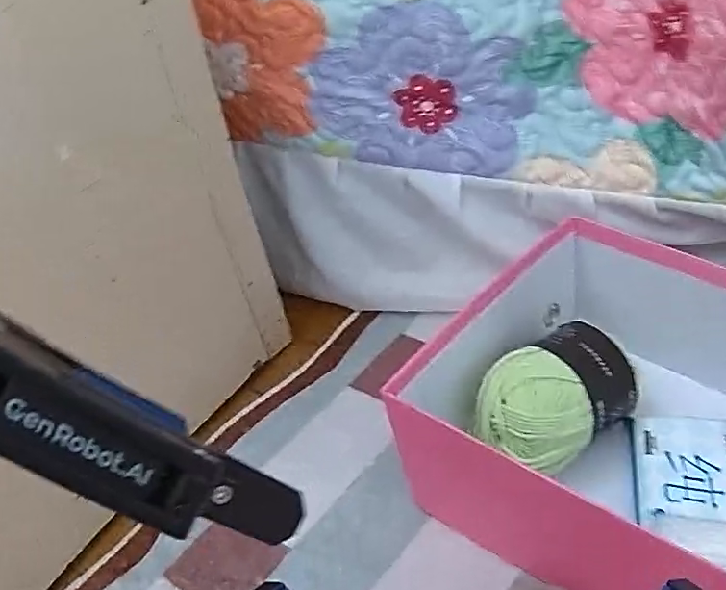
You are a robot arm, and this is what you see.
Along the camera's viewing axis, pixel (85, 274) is 440 mm out.
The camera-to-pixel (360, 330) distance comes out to 607 mm.
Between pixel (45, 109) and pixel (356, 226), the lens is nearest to pixel (45, 109).
